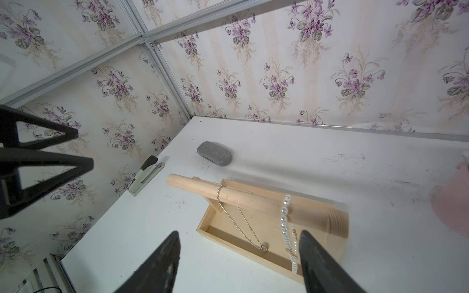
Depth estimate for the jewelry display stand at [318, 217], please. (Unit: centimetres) Approximately 15.4 cm.
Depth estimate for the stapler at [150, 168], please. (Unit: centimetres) Approximately 64.8 cm.
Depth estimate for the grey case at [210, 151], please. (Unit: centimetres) Approximately 60.7 cm.
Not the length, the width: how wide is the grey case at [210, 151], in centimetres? 6.3 cm, roughly.
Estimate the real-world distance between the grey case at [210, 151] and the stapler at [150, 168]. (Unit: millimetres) Around 257 mm.
